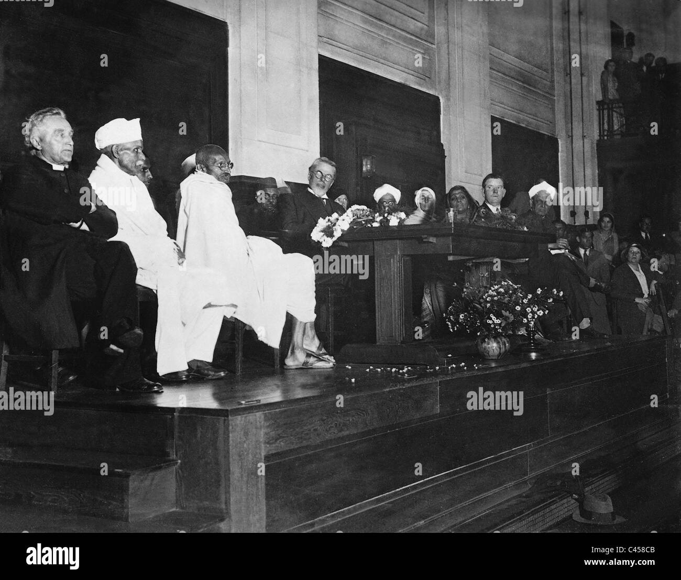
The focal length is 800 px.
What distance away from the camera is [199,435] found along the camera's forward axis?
293 cm

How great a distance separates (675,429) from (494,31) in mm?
5898

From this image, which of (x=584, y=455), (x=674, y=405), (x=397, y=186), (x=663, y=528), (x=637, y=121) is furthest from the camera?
(x=637, y=121)

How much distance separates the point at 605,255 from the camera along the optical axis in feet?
29.9

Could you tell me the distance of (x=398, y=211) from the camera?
5223mm

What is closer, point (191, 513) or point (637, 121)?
point (191, 513)

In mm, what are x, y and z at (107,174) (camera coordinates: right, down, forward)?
(-1199, -593, 4137)

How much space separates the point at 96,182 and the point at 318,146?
10.3 feet

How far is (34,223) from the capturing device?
11.7 feet

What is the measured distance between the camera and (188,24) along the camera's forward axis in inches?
225

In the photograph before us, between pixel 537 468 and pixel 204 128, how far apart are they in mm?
3308

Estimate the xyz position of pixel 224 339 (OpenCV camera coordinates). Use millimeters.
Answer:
(-683, 294, 4754)

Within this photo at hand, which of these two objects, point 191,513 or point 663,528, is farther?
point 663,528

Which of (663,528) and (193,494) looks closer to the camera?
(193,494)

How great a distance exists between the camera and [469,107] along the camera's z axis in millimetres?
9570

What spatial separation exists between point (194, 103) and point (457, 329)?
247 cm

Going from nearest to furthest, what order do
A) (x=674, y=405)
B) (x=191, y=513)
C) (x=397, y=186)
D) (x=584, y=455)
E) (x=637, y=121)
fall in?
(x=191, y=513) → (x=584, y=455) → (x=674, y=405) → (x=397, y=186) → (x=637, y=121)

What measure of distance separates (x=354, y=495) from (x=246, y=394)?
0.63 m

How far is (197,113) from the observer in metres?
5.82

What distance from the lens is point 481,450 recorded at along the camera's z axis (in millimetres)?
4355

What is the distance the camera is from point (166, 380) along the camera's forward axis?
4.09m

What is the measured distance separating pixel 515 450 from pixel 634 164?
837 centimetres
